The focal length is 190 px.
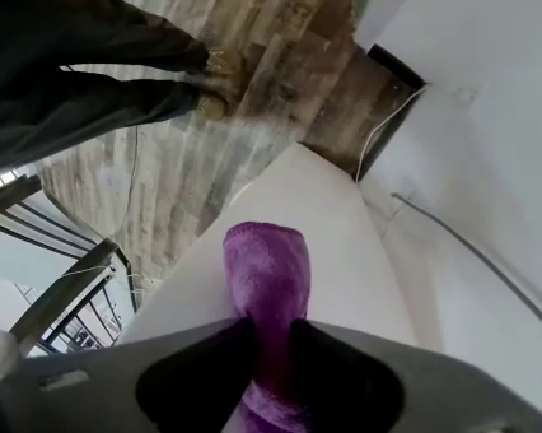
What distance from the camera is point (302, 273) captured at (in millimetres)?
107

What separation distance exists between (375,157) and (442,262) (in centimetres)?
51.4

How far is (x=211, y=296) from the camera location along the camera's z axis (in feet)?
0.391

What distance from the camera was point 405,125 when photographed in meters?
0.512

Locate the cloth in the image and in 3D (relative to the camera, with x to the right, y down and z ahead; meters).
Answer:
(267,271), at (-0.002, 0.031, 0.104)

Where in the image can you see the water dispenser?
(344, 246)

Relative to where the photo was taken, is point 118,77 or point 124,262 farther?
point 124,262

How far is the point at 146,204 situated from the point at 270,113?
3.005 feet

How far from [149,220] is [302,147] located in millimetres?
1054

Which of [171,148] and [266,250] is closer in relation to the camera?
[266,250]

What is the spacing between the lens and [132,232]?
125.1 centimetres

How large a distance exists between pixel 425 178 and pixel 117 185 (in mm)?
1527

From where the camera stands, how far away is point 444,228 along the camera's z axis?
22.9 centimetres

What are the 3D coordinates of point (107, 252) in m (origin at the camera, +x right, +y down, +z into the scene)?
(-1.272, 0.276, 1.225)

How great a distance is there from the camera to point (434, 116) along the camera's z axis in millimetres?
369

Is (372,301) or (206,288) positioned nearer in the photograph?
(206,288)

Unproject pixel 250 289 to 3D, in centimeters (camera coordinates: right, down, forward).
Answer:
(-1.2, 4.1, 10.4)

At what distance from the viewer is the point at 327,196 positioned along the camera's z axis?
397 millimetres

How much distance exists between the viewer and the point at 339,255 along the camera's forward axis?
0.236 m
